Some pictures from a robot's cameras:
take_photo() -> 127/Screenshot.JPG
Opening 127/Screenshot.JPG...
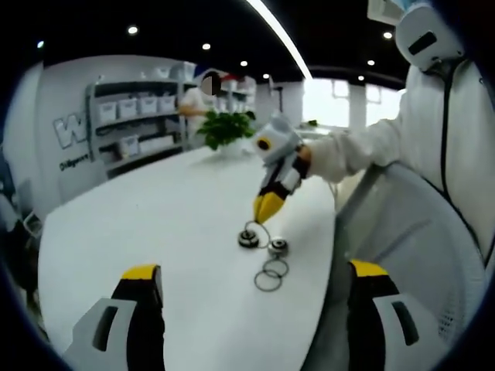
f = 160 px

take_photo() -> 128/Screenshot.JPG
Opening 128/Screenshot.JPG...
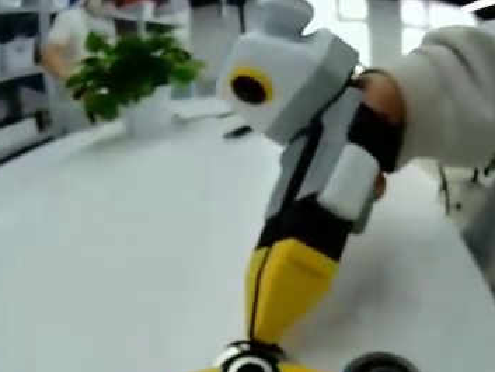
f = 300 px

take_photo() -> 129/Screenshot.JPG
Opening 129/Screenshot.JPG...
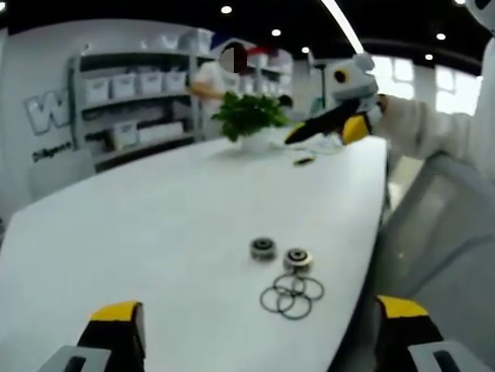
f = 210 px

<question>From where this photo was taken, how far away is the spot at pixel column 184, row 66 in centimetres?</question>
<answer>Estimated at 267.7 cm.</answer>
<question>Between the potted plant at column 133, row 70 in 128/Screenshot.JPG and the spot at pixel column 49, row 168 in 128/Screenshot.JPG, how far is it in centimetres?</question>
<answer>About 30.6 cm.</answer>
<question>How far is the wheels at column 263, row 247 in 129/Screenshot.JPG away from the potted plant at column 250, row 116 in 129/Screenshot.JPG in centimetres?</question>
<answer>It's about 71.7 cm.</answer>
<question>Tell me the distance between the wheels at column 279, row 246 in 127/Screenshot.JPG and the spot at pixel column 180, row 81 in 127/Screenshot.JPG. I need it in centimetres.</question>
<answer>Around 276.7 cm.</answer>
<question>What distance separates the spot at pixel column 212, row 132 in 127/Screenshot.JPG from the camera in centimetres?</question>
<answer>The camera is 87.1 cm from the spot at pixel column 212, row 132 in 127/Screenshot.JPG.</answer>
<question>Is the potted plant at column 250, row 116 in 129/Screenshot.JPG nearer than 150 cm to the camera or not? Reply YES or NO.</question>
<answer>YES.</answer>
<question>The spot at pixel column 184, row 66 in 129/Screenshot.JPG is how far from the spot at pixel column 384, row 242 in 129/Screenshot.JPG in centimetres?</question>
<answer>Approximately 319.7 cm.</answer>
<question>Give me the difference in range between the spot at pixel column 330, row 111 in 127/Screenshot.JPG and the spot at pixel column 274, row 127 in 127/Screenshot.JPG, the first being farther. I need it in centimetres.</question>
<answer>Depth difference is 411.8 cm.</answer>
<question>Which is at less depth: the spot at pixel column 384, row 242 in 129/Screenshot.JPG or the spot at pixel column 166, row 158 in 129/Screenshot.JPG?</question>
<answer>That would be the spot at pixel column 384, row 242 in 129/Screenshot.JPG.</answer>
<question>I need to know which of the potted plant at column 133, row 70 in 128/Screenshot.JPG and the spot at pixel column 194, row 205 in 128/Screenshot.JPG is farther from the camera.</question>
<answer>The potted plant at column 133, row 70 in 128/Screenshot.JPG is the farther one.</answer>
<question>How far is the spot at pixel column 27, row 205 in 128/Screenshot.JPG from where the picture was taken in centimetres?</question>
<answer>Estimated at 38.5 cm.</answer>
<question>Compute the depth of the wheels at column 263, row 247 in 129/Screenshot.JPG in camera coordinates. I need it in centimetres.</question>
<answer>32.1 cm or so.</answer>
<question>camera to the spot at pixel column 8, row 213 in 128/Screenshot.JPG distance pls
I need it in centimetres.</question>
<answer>The camera is 36.1 cm from the spot at pixel column 8, row 213 in 128/Screenshot.JPG.</answer>
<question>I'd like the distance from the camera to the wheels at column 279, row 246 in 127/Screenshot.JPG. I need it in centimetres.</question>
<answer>Around 28.4 cm.</answer>
